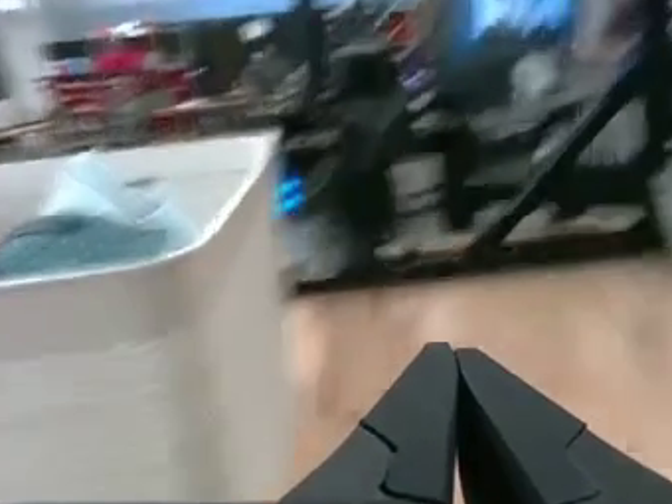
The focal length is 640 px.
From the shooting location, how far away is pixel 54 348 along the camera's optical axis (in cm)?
21.4

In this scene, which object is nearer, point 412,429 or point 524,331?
point 412,429

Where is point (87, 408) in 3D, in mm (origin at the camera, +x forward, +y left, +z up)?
(223, 83, -53)

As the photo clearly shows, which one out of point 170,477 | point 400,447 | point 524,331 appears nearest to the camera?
point 400,447

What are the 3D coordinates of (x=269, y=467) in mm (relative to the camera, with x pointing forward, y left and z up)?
(350, 35, -117)

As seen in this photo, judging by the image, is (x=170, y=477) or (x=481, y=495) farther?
(x=170, y=477)

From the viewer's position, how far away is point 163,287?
0.694 ft

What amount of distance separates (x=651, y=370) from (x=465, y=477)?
0.41 meters

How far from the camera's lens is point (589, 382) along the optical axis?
17.21 inches

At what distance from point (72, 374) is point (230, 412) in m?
0.07

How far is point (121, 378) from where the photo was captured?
220mm

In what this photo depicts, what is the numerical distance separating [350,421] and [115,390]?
0.815ft

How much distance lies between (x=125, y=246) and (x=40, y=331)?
142 mm

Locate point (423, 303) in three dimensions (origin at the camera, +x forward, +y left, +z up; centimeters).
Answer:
(59.2, -8.3, -4.8)

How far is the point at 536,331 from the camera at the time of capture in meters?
0.51

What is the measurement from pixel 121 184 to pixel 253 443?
18.3cm

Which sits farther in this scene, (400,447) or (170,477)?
(170,477)

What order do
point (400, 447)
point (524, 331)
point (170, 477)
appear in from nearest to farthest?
point (400, 447)
point (170, 477)
point (524, 331)

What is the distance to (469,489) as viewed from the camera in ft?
0.30

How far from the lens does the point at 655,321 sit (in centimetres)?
49.5

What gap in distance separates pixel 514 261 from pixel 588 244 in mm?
87

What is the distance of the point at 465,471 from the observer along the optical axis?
0.09 meters

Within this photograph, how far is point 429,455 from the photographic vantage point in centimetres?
6.7
